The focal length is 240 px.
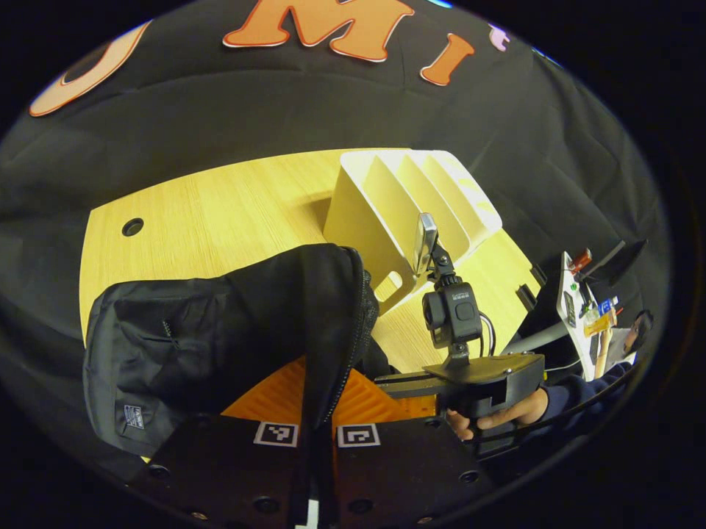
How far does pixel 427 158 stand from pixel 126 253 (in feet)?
2.256

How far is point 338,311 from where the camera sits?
125mm

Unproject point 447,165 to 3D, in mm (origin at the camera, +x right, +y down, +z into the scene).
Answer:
(220, -247, 456)

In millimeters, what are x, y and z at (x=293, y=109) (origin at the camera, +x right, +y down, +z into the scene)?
(-123, -432, 442)

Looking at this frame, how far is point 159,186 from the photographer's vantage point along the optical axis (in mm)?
424

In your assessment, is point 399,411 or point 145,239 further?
point 145,239

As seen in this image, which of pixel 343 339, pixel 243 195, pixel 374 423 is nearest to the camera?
pixel 374 423

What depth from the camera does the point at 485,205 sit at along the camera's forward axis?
44.7cm

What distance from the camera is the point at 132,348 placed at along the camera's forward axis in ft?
0.609

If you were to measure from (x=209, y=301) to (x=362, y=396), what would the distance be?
0.252m

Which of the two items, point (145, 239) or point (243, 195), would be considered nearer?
point (145, 239)

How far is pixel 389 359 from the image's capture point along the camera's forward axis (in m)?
0.379

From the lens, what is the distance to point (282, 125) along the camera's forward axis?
1.604ft

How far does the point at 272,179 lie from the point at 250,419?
0.589m

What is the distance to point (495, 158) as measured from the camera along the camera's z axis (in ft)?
2.456

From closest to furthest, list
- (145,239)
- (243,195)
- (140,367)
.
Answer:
(140,367), (145,239), (243,195)

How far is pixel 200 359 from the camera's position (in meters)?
0.228

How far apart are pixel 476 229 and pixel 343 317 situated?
1.395 feet

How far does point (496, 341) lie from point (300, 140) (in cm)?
80.4

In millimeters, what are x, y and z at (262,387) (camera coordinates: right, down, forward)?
(-41, 68, 93)

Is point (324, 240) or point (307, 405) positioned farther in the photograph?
point (324, 240)

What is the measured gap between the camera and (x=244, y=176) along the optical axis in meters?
0.518

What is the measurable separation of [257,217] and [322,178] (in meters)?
0.233
